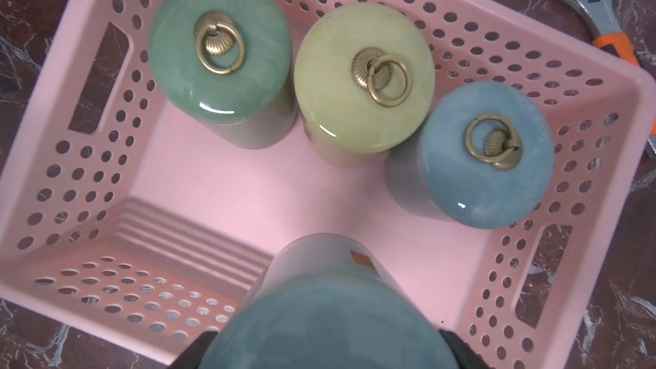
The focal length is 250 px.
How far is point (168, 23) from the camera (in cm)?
13.6
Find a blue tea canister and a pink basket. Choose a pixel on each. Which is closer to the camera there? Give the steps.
Blue tea canister: pixel (471, 170), depth ~ 13.8 cm
Pink basket: pixel (145, 274), depth ~ 20.7 cm
Depths: 13.8 < 20.7
Answer: blue tea canister
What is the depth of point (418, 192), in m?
0.164
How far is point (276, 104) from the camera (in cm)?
15.4
